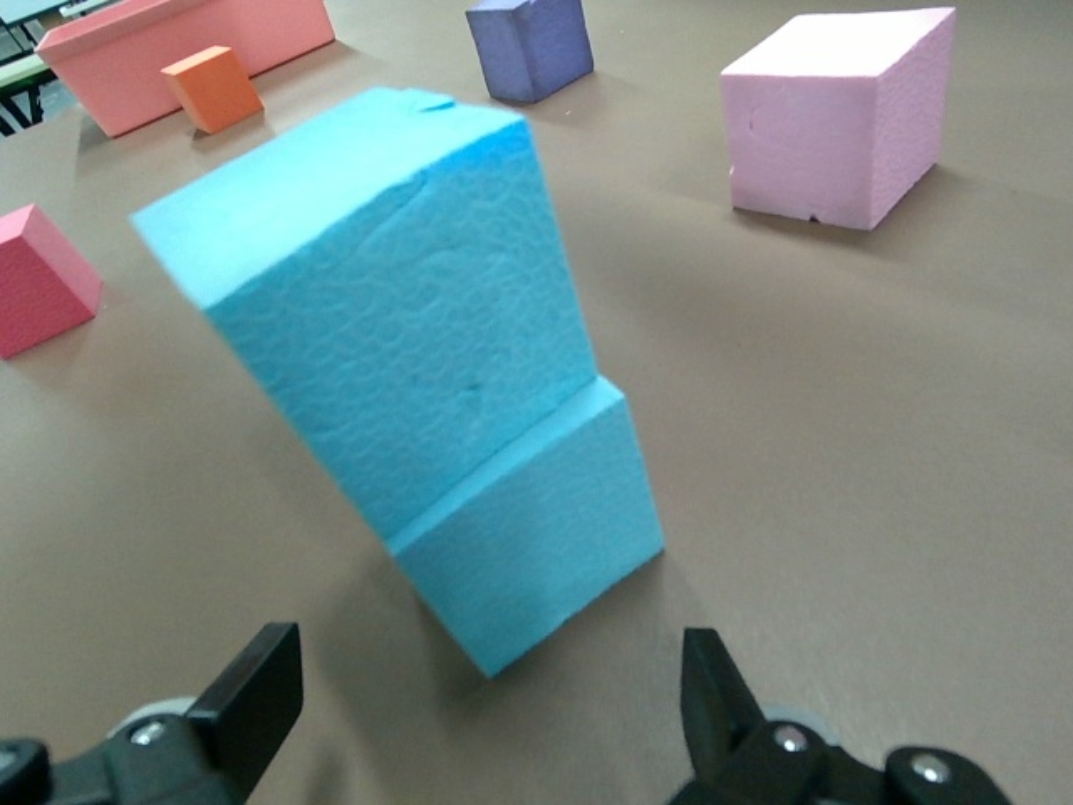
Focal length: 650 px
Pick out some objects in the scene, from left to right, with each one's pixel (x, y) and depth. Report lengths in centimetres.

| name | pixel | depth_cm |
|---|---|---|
| hot pink foam block | [47, 289] | 39.6 |
| hot pink foam block | [113, 59] | 76.1 |
| orange foam block | [212, 86] | 66.9 |
| blue foam block | [389, 267] | 10.7 |
| blue foam block | [528, 51] | 45.6 |
| blue foam block | [565, 512] | 15.5 |
| hot pink foam block | [832, 118] | 24.3 |

